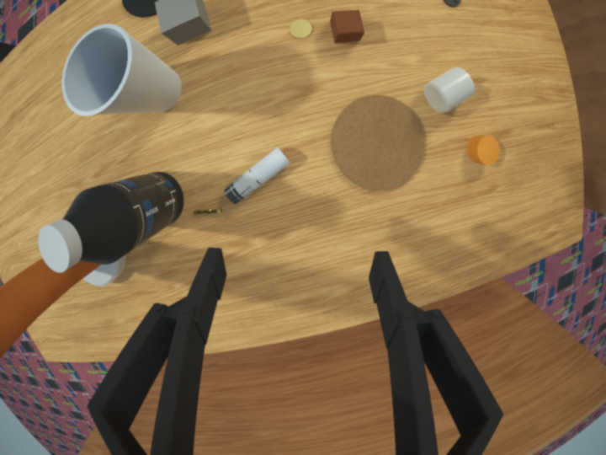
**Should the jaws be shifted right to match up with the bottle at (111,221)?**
No.

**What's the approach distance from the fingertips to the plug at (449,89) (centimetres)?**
Looks like 12.2 centimetres.

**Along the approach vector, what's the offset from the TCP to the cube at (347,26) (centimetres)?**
The cube at (347,26): 15.2 centimetres.

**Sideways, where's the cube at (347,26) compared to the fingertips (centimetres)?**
From here, 4.1 centimetres right.

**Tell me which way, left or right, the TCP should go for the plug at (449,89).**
The answer is right.

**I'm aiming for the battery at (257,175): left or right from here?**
I'm going with left.

